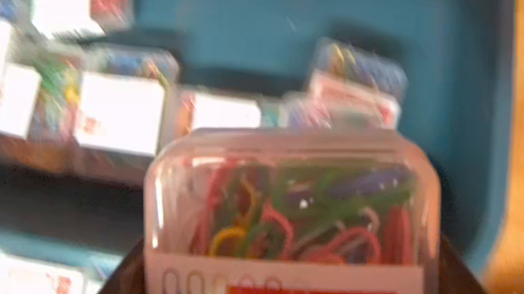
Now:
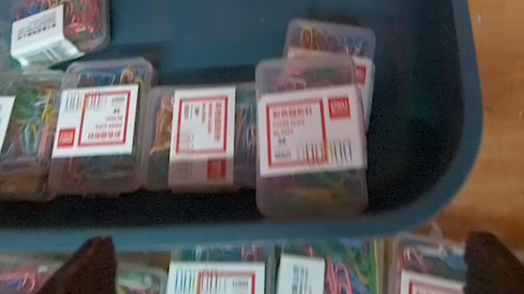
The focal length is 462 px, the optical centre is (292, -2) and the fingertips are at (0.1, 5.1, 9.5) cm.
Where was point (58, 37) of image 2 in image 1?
[84, 17]
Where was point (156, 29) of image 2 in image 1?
[180, 12]
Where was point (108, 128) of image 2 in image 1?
[131, 125]
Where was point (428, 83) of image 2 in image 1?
[450, 131]
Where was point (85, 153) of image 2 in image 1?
[110, 146]
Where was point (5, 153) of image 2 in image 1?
[32, 127]
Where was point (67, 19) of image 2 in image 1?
out of view
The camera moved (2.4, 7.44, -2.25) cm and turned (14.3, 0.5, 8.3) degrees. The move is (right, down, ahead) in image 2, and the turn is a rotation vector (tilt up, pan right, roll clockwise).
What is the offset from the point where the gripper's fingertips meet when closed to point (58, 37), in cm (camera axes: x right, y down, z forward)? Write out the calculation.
Same point in image 1: (84, 17)
Lens distortion: small
Corrected for the turn = (84, 17) rotated by (-14.3, -0.5, -8.3) degrees = (82, 169)
Shift in y = 169 - 37 = 132 px
Pixels from centre = 169 - (-2) = 171 px
Depth = (focal length · move down - pixels from centre · move ahead) / shift = (462 · 7.44 - 171 · (-2.25)) / 132 = (3437.28 - (-384.75)) / 132 = 3822.03 / 132 = 29.0 cm
Right of the camera ≈ -14.8 cm
Down from the camera ≈ 2.3 cm
From the fingertips = (right, down, depth) - fingertips = (-14.8, 2.3, 29.0) - (0.1, 5.1, 9.5) = (-14.9, -2.8, 19.5) cm
Between the fingers? no
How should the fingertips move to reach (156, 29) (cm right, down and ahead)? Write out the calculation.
Same point in image 1: (180, 12)
Lens distortion: small
Corrected for the turn = (180, 12) rotated by (-14.3, -0.5, -8.3) degrees = (183, 148)
Shift in y = 148 - 29 = 119 px
Pixels from centre = 148 - (-2) = 150 px
Depth = (focal length · move down - pixels from centre · move ahead) / shift = (462 · 7.44 - 150 · (-2.25)) / 119 = (3437.28 - (-337.5)) / 119 = 3774.78 / 119 = 31.7 cm
Right of the camera = (x - centre x) · depth / focal length = (156 - 292) · 31.7 / 462 = -9.3 cm
Down from the camera = (y - centre y) · depth / focal length = (29 - (-2)) · 31.7 / 462 = 2.1 cm
From the fingertips = (right, down, depth) - fingertips = (-9.3, 2.1, 31.7) - (0.1, 5.1, 9.5) = (-9.4, -3.0, 22.2) cm
Between the fingers? no
